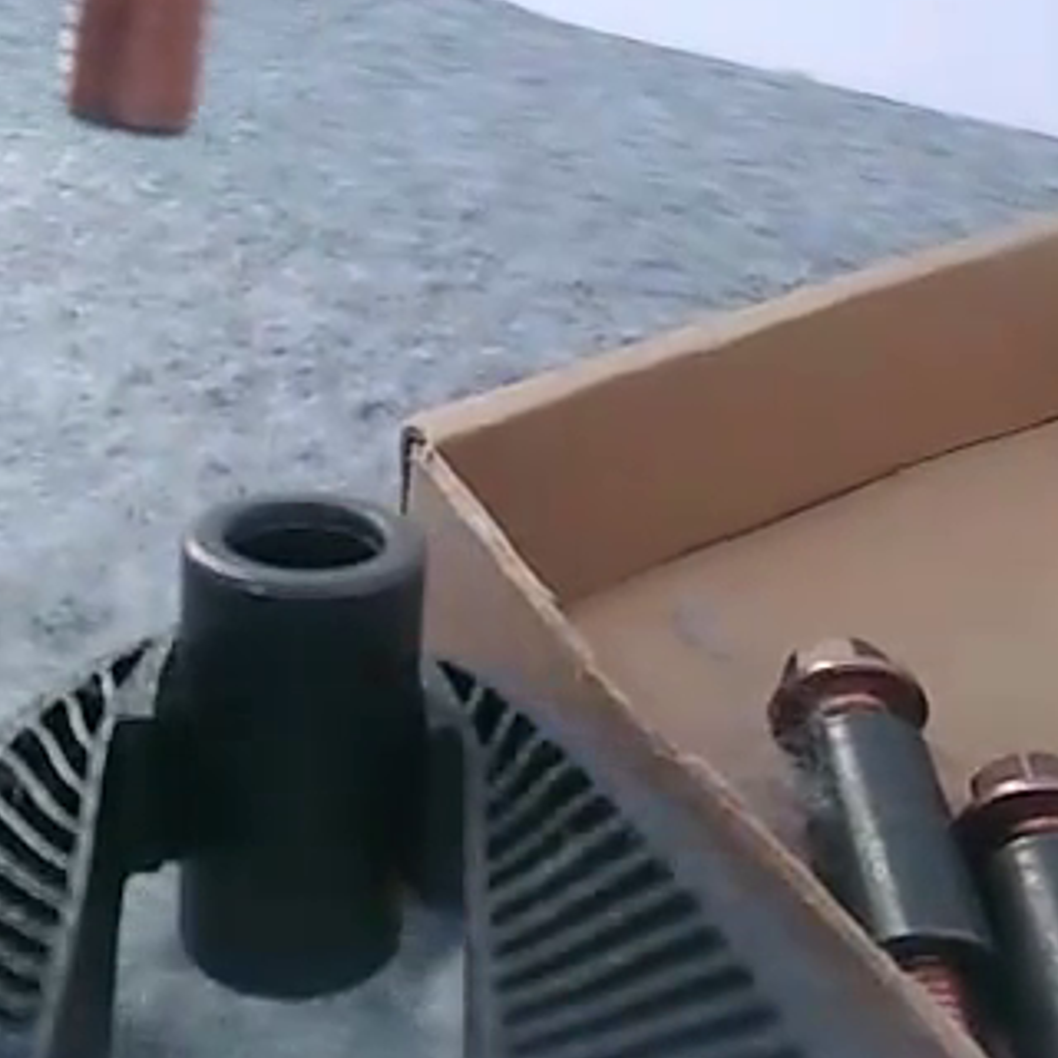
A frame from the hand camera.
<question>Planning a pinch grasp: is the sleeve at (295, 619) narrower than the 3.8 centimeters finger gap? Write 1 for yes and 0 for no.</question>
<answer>1</answer>
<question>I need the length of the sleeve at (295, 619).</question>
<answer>4.1 centimeters.</answer>
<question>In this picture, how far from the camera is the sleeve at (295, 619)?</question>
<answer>11.6 centimeters.</answer>
